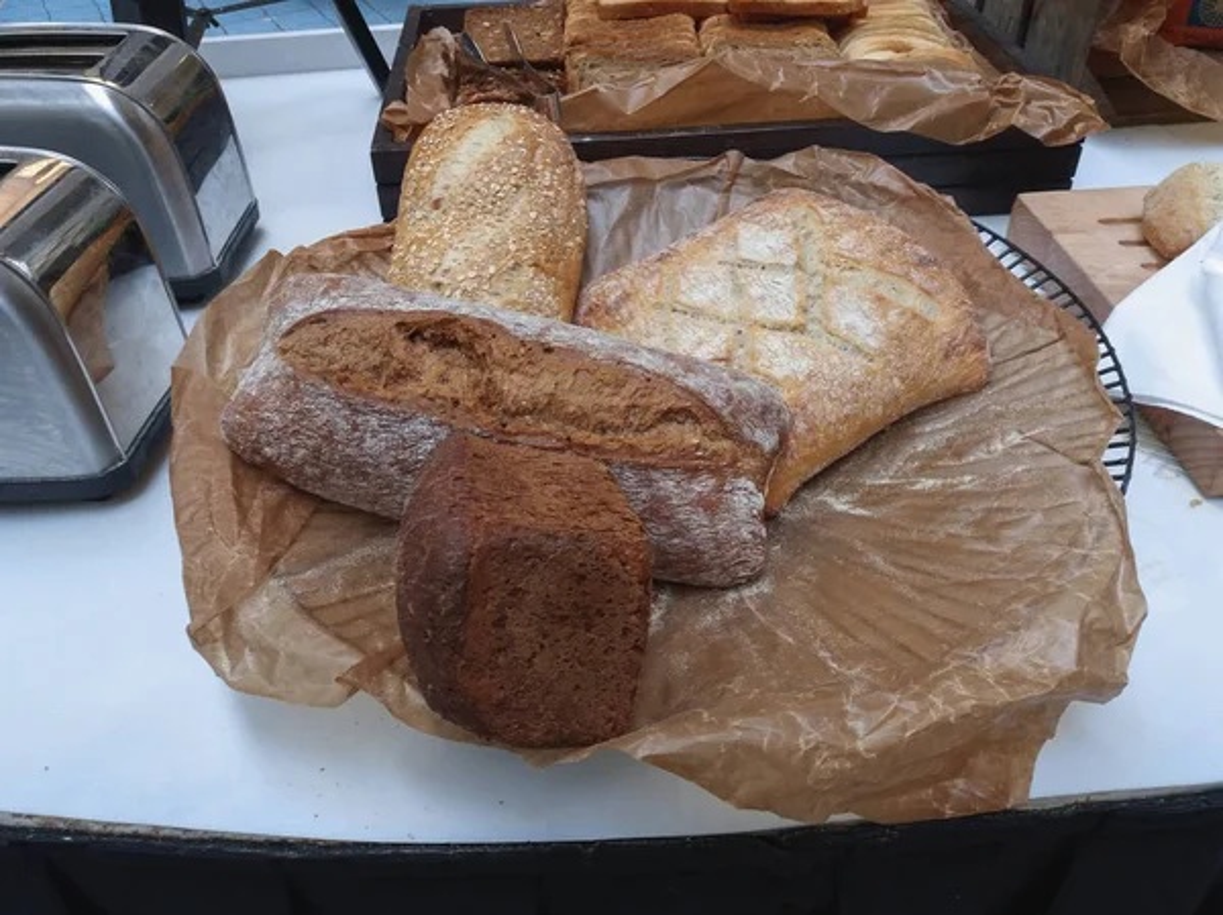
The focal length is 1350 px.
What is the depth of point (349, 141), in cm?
113.6
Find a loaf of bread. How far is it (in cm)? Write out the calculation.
Position in the image: (512, 390)
Edge pixels: (255, 361), (769, 467)
Size in pixels = sqrt((769 - 255)^2 + (467 - 361)^2) = 525 px
Real size ≈ 27.0 cm
Distance from the camera = focal length * real size / size in pixels = 1350 * 27.0 / 525 = 69.4 cm
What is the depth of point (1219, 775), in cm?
63.3
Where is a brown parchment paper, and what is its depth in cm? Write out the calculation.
Position in the image: (848, 589)
Edge pixels: (180, 508), (1134, 573)
Size in pixels = sqrt((1134 - 180)^2 + (573 - 508)^2) = 956 px
Real size ≈ 48.1 cm
Distance from the camera = focal length * real size / size in pixels = 1350 * 48.1 / 956 = 67.9 cm
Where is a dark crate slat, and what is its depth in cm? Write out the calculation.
Position in the image: (959, 194)
Edge pixels: (378, 200), (1069, 188)
Size in pixels = sqrt((1069 - 378)^2 + (200 - 188)^2) = 691 px
Real size ≈ 51.4 cm
Distance from the camera = focal length * real size / size in pixels = 1350 * 51.4 / 691 = 100.4 cm
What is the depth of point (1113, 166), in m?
1.080
